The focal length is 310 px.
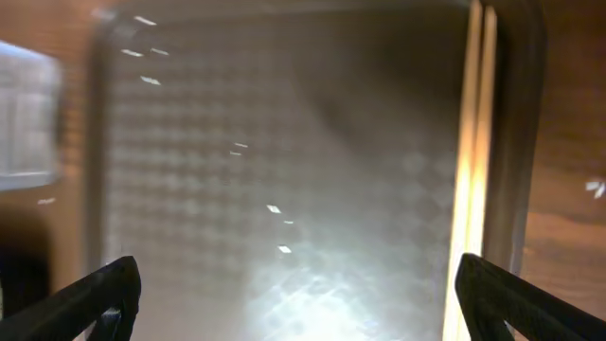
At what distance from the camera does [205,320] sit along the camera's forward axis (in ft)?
0.735

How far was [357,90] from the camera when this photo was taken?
187 millimetres

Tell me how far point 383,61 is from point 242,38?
9.6 cm

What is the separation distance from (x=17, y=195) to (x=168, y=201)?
17.7 centimetres

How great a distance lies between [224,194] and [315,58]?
0.362 feet

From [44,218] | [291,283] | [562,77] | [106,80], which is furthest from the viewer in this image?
[44,218]

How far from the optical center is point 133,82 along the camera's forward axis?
0.236 meters

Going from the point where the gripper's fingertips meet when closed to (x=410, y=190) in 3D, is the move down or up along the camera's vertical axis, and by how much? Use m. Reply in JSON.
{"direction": "up", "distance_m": 0.022}

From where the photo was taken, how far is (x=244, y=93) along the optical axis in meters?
0.209

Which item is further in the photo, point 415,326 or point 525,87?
point 415,326

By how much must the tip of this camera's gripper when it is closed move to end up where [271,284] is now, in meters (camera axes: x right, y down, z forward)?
(-0.019, 0.043, 0.113)

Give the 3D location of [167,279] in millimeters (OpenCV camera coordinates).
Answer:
(-101, 84, 233)

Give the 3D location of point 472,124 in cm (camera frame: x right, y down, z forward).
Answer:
(9.4, -2.5, 16.8)

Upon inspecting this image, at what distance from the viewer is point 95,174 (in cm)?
25.3

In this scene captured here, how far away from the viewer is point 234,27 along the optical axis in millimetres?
210

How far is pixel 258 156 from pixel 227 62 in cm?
6.9

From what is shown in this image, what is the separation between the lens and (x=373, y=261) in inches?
7.38

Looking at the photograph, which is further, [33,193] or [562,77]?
[33,193]

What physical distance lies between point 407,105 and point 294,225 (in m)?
0.102

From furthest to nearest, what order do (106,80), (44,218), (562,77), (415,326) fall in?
1. (44,218)
2. (106,80)
3. (415,326)
4. (562,77)

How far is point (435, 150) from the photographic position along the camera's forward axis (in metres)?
0.175

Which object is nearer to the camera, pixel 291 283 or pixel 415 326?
pixel 415 326

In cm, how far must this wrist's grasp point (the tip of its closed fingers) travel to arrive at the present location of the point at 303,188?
10.7

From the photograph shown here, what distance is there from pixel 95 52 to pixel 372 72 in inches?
8.70

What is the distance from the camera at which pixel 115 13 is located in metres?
0.237

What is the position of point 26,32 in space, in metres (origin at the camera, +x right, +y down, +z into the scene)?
(-0.247, -0.123, 0.276)

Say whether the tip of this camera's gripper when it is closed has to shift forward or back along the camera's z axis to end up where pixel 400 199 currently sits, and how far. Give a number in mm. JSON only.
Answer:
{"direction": "forward", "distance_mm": 87}
